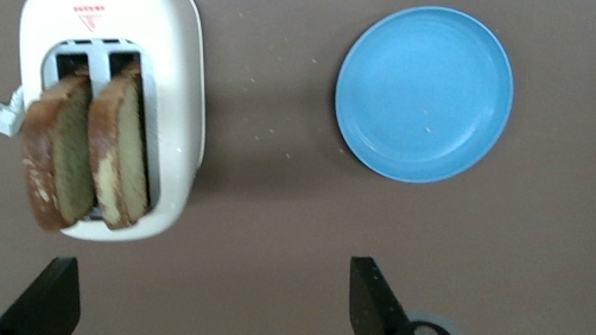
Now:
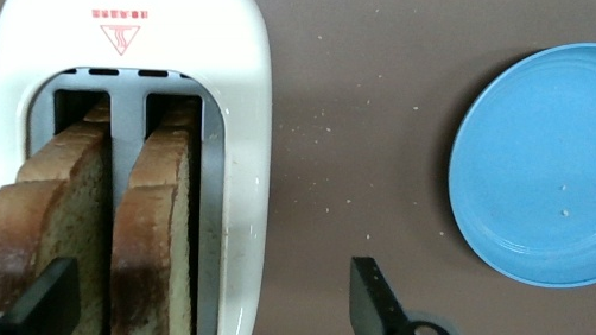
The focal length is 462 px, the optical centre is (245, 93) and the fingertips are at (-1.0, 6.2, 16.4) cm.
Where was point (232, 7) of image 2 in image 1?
[153, 1]
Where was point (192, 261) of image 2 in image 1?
[144, 152]
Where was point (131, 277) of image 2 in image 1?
[97, 135]
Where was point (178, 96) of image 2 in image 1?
[127, 54]
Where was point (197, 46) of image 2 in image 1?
[134, 24]
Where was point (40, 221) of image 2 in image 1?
[52, 115]
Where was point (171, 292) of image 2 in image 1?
[119, 146]
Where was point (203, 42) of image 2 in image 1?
[137, 21]
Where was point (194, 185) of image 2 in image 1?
[140, 107]
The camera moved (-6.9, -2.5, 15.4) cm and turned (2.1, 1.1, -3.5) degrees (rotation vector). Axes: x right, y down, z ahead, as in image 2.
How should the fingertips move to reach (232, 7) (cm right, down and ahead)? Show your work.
Match in image 1: (153, 1)
Lens distortion: small
Corrected for the turn = (153, 1) rotated by (-2.1, -1.1, 3.5) degrees = (150, 12)
Parallax in x = 150 - 232 = -82 px
Pixels from centre = 150 - 245 = -95 px
Depth = (focal length · move right - pixels from centre · move ahead) / parallax = (462 · (-6.9) - (-95) · 15.4) / (-82) = (-3187.8 - (-1463)) / (-82) = -1724.8 / (-82) = 21.0 cm
Right of the camera = (x - centre x) · depth / focal length = (232 - 245) · 21.0 / 462 = -0.6 cm
Down from the camera = (y - centre y) · depth / focal length = (7 - 93) · 21.0 / 462 = -3.9 cm
From the fingertips = (right, down, depth) - fingertips = (-0.6, -3.9, 21.0) - (-1.0, 6.2, 16.4) = (0.4, -10.1, 4.6) cm
Between the fingers? no
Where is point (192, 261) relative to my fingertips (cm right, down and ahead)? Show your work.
Match in image 1: (144, 152)
Lens distortion: small
Corrected for the turn = (144, 152) rotated by (-2.1, -1.1, 3.5) degrees = (130, 163)
Parallax in y = 163 - 261 = -98 px
Pixels from centre = 163 - 93 = 70 px
Depth = (focal length · move down - pixels from centre · move ahead) / parallax = (462 · (-2.5) - 70 · 15.4) / (-98) = (-1155 - 1078) / (-98) = -2233 / (-98) = 22.8 cm
Right of the camera = (x - centre x) · depth / focal length = (192 - 245) · 22.8 / 462 = -2.6 cm
Down from the camera = (y - centre y) · depth / focal length = (261 - 93) · 22.8 / 462 = 8.3 cm
From the fingertips = (right, down, depth) - fingertips = (-2.6, 8.3, 22.8) - (-1.0, 6.2, 16.4) = (-1.6, 2.1, 6.4) cm
Between the fingers? no
